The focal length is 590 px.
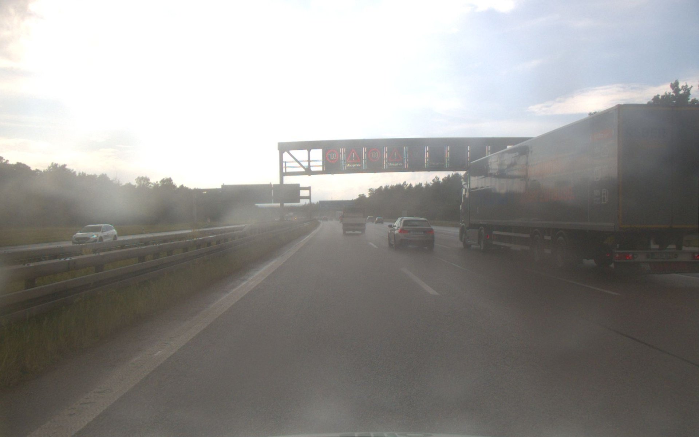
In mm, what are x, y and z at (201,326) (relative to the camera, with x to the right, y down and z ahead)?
(-2137, 1472, 8161)

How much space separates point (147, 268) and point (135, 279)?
82cm

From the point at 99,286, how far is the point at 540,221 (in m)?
14.4

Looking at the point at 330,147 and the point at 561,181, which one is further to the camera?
the point at 330,147

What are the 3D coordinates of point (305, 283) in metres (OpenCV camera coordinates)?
(-1.11, 1.47, 13.12)

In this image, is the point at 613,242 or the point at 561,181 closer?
the point at 613,242

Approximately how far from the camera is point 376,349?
22.2 ft

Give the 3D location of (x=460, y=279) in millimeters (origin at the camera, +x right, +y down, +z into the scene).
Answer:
(2596, 1503, 14460)

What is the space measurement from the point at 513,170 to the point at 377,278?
926 cm

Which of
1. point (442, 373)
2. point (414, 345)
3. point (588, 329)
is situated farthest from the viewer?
point (588, 329)

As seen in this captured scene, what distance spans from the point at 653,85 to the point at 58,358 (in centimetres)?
1213

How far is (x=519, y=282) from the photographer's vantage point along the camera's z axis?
45.2 feet

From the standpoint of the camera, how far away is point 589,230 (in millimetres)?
12998

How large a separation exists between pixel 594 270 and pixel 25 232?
72.6 m

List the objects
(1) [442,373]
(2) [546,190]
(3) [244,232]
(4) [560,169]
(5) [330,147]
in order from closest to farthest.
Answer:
(1) [442,373]
(4) [560,169]
(2) [546,190]
(3) [244,232]
(5) [330,147]

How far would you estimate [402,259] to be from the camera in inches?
1002

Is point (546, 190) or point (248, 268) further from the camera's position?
point (546, 190)

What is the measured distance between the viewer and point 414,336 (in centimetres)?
750

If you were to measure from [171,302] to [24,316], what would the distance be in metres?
3.93

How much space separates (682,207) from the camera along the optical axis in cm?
1253

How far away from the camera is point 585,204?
1294 cm

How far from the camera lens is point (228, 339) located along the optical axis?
7.23 m

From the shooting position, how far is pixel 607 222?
14224 mm
